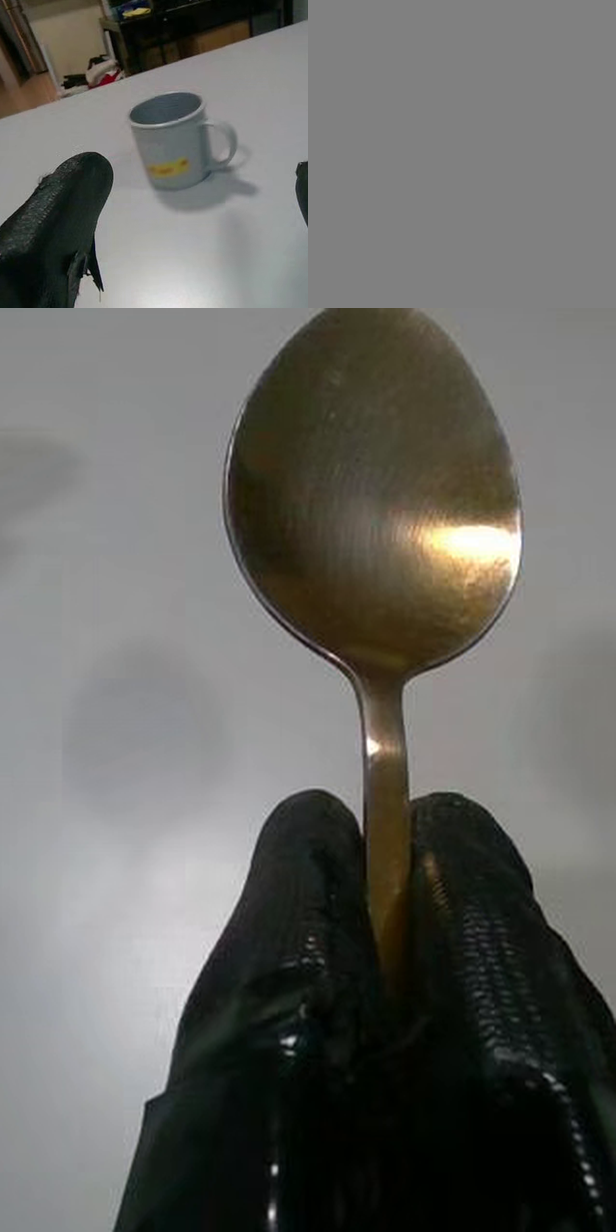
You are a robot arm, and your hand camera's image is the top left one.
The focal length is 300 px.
The mug at (172, 138) measures 9.1 centimetres across.
Along the camera's viewing axis, the mug at (172, 138) is 28.5 centimetres out.
